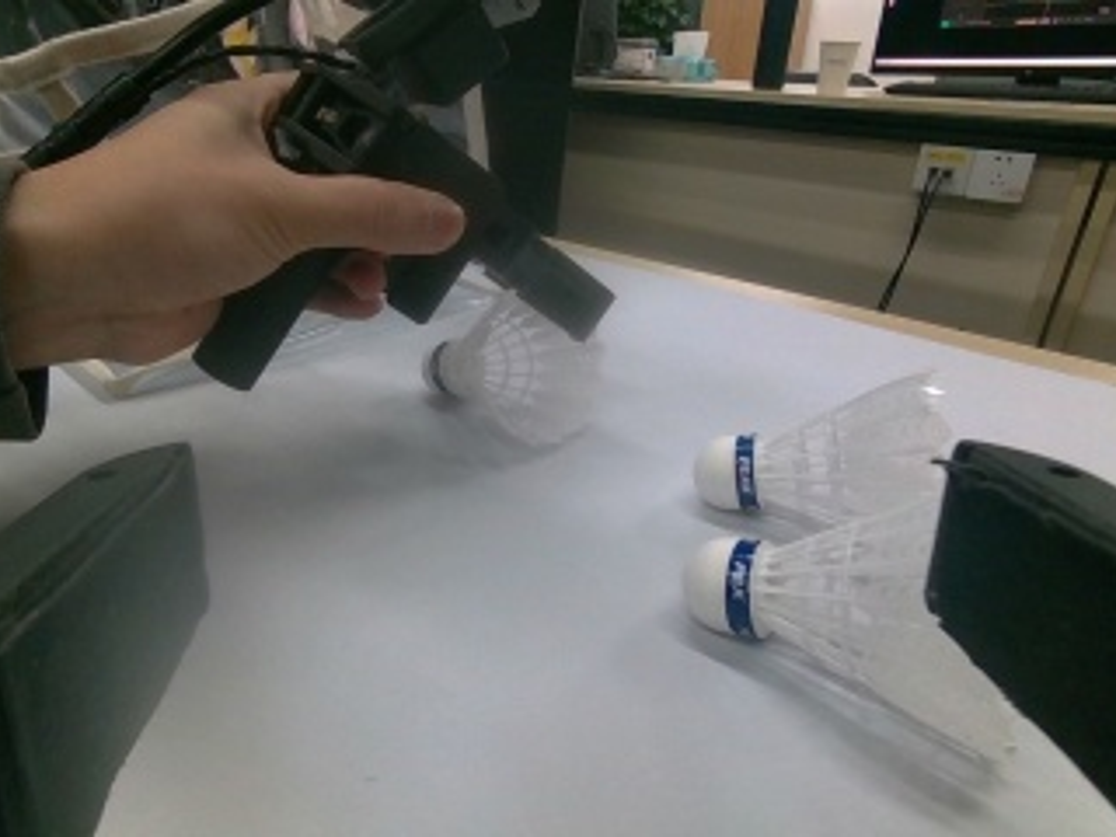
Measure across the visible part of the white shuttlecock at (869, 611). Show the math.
True size ≈ 4.4 cm
Opposite edges: (840, 674), (921, 505)
Size in the image = √((921 - 840)² + (674 - 505)²) = 187 px
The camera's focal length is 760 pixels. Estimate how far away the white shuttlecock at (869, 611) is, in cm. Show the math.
Distance from the camera = focal length · true size / size in the image = 760 · 4.4 / 187 = 17.9 cm
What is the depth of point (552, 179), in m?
1.453
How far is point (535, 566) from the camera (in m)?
0.234
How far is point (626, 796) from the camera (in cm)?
16.2
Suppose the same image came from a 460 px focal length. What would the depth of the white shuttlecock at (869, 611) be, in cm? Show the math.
Distance from the camera = focal length · true size / size in the image = 460 · 4.4 / 187 = 10.8 cm
